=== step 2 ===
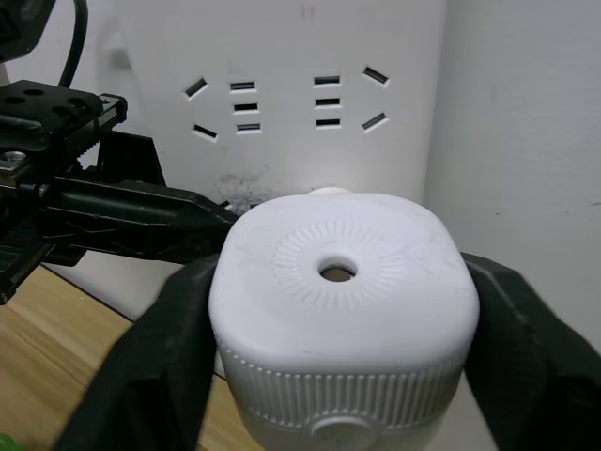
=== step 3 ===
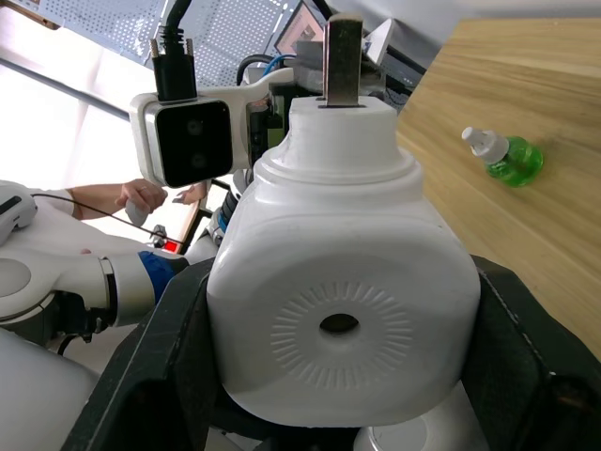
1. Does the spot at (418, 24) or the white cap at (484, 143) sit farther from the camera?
The spot at (418, 24)
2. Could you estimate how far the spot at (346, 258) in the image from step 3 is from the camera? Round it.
7cm
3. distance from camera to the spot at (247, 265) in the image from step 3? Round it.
7cm
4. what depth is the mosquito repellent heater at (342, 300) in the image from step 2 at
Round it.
7cm
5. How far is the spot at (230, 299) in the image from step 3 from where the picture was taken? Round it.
7cm
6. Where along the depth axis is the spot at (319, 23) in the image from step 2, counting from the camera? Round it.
9cm
